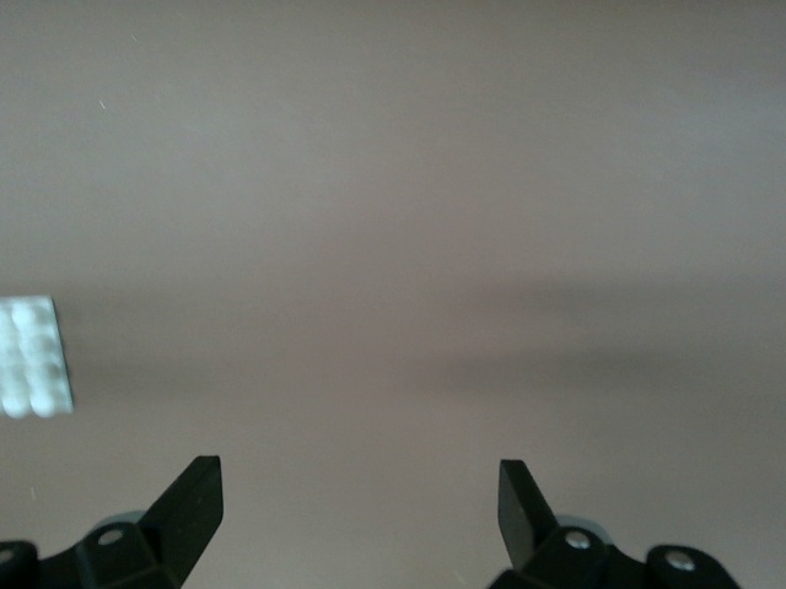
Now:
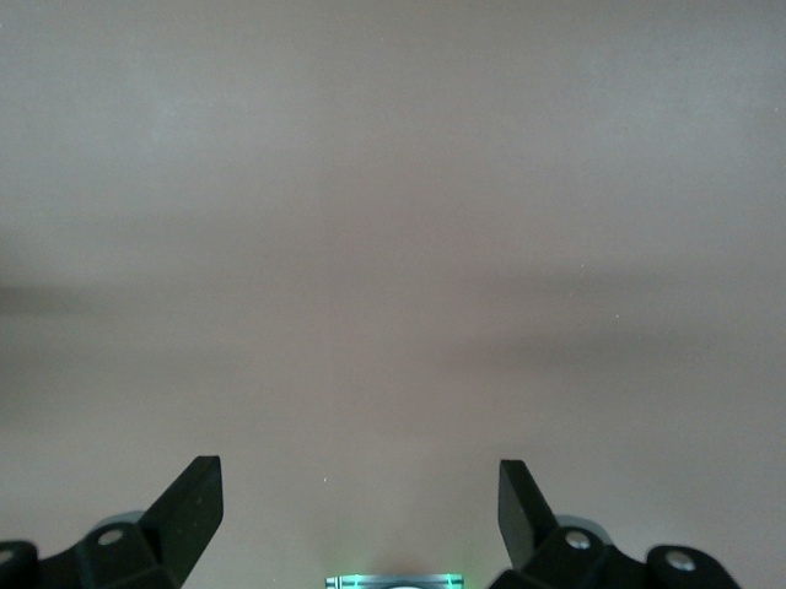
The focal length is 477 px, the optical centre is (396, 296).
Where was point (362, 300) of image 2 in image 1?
[516, 377]
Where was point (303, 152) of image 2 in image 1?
[462, 219]
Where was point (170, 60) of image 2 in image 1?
[325, 124]
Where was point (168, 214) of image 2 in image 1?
[312, 283]
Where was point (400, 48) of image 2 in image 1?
[574, 109]
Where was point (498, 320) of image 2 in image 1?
[665, 402]
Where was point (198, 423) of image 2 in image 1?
[326, 507]
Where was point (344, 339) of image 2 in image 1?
[493, 419]
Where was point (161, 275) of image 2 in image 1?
[299, 348]
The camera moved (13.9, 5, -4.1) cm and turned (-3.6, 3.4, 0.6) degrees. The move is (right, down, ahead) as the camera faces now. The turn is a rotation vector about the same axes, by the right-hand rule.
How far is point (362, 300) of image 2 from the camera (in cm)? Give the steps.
In image 1: (516, 377)
Lens distortion: small
Without the rotation = (516, 377) rotated by (3.6, -3.4, -0.6) degrees = (486, 345)
Shift in x = 486 - 362 = 124 px
Pixels from centre = 486 - 396 = 90 px
Depth = (focal length × move right - pixels from centre × move ahead) / shift = (477 × 13.9 - 90 × (-4.1)) / 124 = (6630.3 - (-369)) / 124 = 6999.3 / 124 = 56.4 cm
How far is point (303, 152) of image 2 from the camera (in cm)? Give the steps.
In image 1: (462, 219)
Lens distortion: small
Without the rotation = (462, 219) rotated by (3.6, -3.4, -0.6) degrees = (433, 188)
Shift in x = 433 - 303 = 130 px
Pixels from centre = 433 - 396 = 37 px
Depth = (focal length × move right - pixels from centre × move ahead) / shift = (477 × 13.9 - 37 × (-4.1)) / 130 = (6630.3 - (-151.7)) / 130 = 6782 / 130 = 52.2 cm
